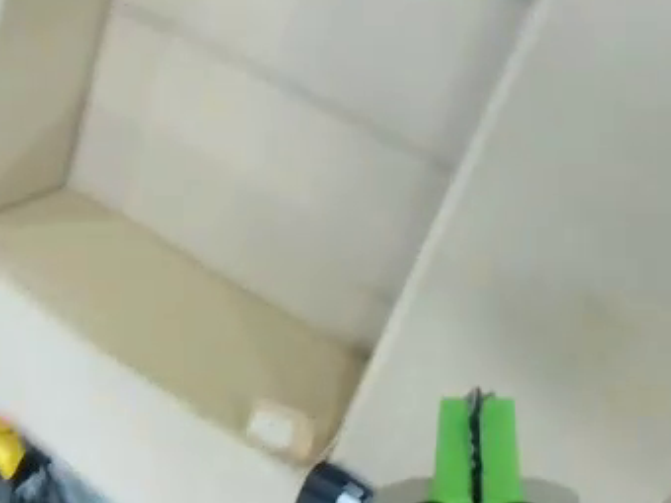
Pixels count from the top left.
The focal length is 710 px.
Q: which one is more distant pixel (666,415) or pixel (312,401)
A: pixel (312,401)
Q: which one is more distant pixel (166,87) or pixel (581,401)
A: pixel (166,87)
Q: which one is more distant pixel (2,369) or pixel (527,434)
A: pixel (2,369)
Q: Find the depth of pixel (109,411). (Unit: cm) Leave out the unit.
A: 36.3
